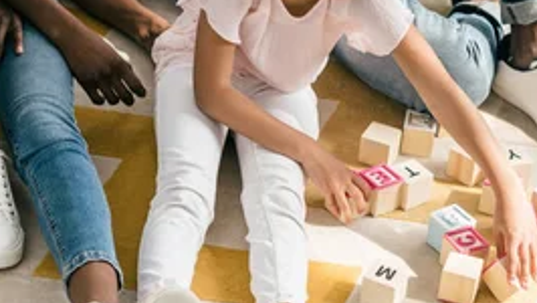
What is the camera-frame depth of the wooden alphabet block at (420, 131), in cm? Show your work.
Edges: (423, 112), (415, 157)
Physical span parallel to the image plane ≈ 6.4 cm
Span in the image = √((423 - 415)² + (157 - 112)²) = 46 px
Focal length ≈ 1480 px
Depth = focal length × physical span / span in the image = 1480 × 6.4 / 46 = 205.9 cm
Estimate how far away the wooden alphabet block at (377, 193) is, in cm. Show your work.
Edges: (379, 165), (379, 216)
Physical span parallel to the image plane ≈ 6.6 cm
Span in the image = 216 - 165 = 51 px
Depth = focal length × physical span / span in the image = 1480 × 6.6 / 51 = 191.5 cm
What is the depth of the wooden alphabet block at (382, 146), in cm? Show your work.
Edges: (377, 122), (377, 165)
Physical span parallel to the image plane ≈ 6.0 cm
Span in the image = 165 - 122 = 43 px
Depth = focal length × physical span / span in the image = 1480 × 6.0 / 43 = 206.5 cm
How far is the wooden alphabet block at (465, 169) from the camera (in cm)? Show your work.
Edges: (461, 148), (461, 184)
Physical span parallel to the image plane ≈ 5.0 cm
Span in the image = 184 - 148 = 36 px
Depth = focal length × physical span / span in the image = 1480 × 5.0 / 36 = 205.6 cm
